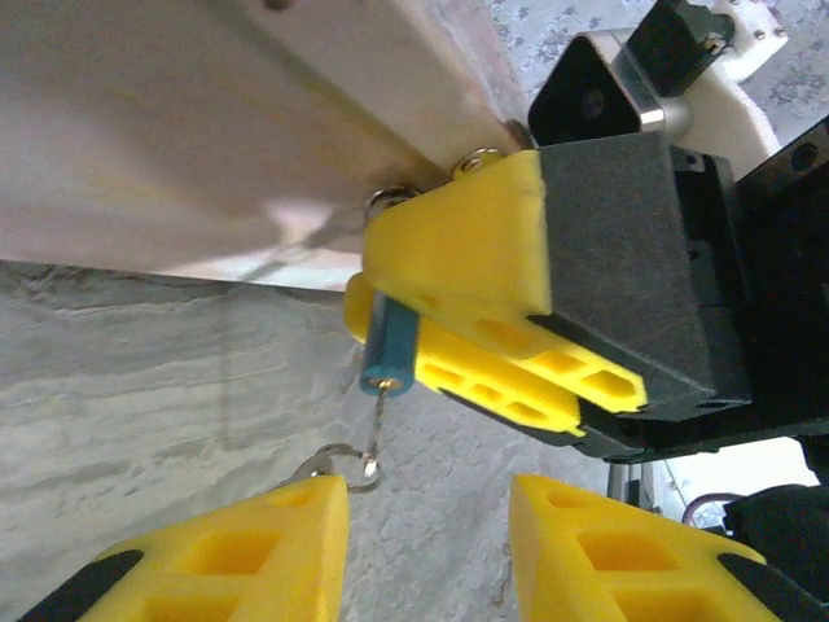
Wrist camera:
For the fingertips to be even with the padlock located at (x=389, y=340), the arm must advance 2.2 centimeters.
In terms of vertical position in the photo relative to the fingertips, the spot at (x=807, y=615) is further down.
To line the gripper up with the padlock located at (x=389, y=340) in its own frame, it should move 0.8 centimeters left and 2.2 centimeters up.
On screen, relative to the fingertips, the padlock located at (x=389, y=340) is higher.
